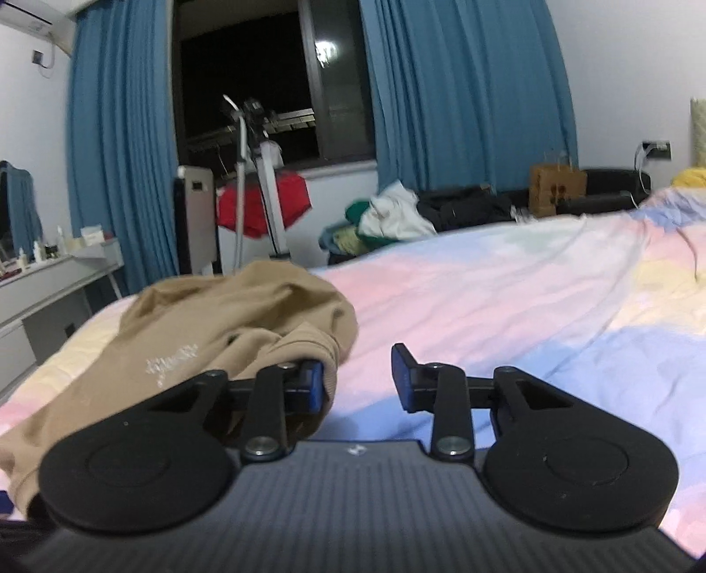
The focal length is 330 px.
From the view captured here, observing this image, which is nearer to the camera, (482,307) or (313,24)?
(482,307)

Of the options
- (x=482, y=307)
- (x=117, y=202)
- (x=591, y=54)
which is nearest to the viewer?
(x=482, y=307)

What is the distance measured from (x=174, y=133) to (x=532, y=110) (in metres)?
2.056

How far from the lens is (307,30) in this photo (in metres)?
1.479

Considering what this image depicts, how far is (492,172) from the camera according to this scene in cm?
153.4

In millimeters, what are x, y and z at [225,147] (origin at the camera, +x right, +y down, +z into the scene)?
(-868, -831, 1893)

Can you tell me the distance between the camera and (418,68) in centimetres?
136.4

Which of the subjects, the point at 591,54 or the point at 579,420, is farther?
the point at 591,54

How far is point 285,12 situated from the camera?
58.42 inches

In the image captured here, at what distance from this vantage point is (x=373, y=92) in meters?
1.409

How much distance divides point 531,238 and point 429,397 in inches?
21.25

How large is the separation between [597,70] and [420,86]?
41.40 inches

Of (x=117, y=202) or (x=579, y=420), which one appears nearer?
(x=579, y=420)

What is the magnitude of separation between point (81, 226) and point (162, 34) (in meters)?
1.306

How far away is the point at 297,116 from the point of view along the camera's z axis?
1.823 meters

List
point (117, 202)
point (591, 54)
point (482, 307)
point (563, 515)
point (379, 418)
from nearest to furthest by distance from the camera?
1. point (563, 515)
2. point (379, 418)
3. point (482, 307)
4. point (591, 54)
5. point (117, 202)

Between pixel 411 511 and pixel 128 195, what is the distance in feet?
6.870

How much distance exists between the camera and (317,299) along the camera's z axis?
23.2 centimetres

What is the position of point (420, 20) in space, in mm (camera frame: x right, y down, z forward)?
(314, -1323, 1304)

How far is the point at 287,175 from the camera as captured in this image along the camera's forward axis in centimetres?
127.9

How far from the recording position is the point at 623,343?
0.235 meters

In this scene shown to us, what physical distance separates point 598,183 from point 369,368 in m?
1.664

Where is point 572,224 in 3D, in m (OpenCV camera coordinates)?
(0.459, -0.112, 0.594)
